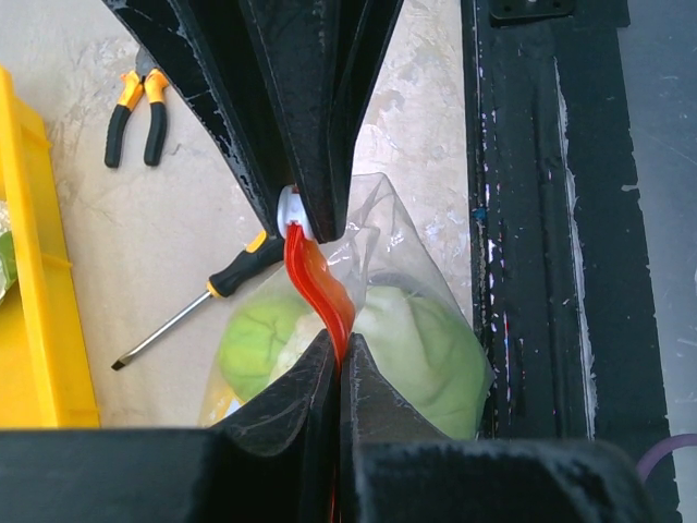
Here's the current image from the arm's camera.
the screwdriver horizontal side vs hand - Left.
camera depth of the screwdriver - 35.3 cm.
